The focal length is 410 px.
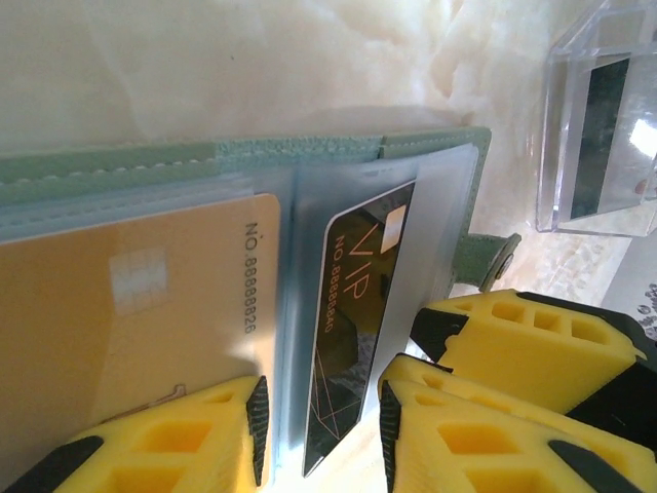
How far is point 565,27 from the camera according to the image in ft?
0.497

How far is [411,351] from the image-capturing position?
0.488ft

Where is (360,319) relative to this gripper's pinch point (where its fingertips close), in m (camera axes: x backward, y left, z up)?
(-0.012, -0.009, 0.016)

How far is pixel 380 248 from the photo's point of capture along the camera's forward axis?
99 millimetres

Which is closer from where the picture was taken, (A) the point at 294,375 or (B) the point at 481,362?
(A) the point at 294,375

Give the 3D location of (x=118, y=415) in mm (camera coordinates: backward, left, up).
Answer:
(-70, 36, -29)

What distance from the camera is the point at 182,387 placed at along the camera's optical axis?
78 mm

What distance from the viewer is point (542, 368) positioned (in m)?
0.126

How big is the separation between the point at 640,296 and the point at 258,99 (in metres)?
0.679

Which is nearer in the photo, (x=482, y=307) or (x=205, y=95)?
(x=205, y=95)

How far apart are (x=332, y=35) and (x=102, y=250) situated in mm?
60

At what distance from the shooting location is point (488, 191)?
0.161m

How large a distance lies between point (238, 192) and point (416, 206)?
0.171 ft

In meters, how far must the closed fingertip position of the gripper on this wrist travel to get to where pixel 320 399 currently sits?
0.014

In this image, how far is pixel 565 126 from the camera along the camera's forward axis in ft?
0.573

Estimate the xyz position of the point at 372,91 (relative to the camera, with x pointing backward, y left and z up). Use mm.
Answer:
(-96, -12, 38)

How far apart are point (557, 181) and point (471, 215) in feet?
0.274

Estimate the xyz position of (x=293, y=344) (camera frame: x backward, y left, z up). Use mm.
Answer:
(-97, 7, -23)

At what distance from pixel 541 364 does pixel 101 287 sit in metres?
0.125

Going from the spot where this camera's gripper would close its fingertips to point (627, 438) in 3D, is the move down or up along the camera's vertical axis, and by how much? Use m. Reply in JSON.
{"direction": "down", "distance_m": 0.024}

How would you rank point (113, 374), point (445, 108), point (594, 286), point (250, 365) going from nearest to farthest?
point (113, 374) → point (250, 365) → point (445, 108) → point (594, 286)

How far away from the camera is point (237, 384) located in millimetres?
84

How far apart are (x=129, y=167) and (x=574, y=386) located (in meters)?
0.136

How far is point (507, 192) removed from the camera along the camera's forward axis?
17.5 centimetres

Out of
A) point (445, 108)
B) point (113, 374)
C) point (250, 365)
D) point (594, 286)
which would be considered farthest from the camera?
point (594, 286)

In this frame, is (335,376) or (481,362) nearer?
(335,376)

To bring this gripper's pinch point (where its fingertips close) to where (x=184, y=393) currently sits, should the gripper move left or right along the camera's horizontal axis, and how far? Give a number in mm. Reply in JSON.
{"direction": "left", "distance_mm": 28}
